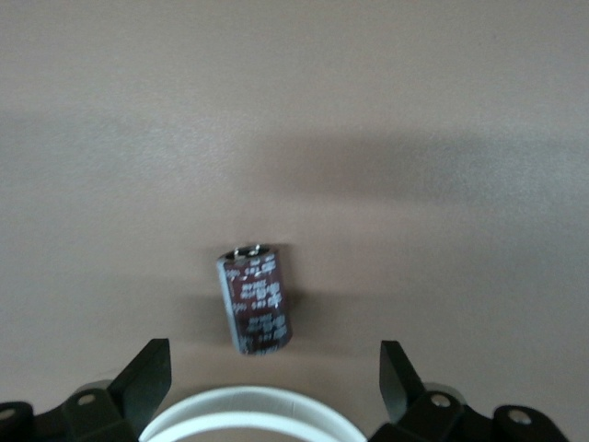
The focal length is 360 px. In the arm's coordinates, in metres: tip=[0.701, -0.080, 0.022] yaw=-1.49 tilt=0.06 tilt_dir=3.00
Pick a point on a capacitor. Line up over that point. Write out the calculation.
Capacitor: pixel (255, 300)
Where the gripper would land: (275, 356)
Gap right in the image ≈ -0.009 m
Gap up in the image ≈ 0.028 m
Image right, in the arm's axes = (cos(yaw), sin(yaw)) = (cos(-1.49), sin(-1.49)) = (0.081, -0.997)
Image up, in the arm's axes = (-sin(yaw), cos(yaw)) = (0.997, 0.081)
Move = gap right × image right + gap up × image up = -0.009 × (0.081, -0.997) + 0.028 × (0.997, 0.081) = (0.027, 0.011) m
Target = tip + move = (0.701, -0.080) + (0.027, 0.011) = (0.728, -0.069) m
Length of the move = √(0.027² + 0.011²) = 0.029 m
Lined up already (within 0.02 m)? 0.029 ≥ 0.02, so no
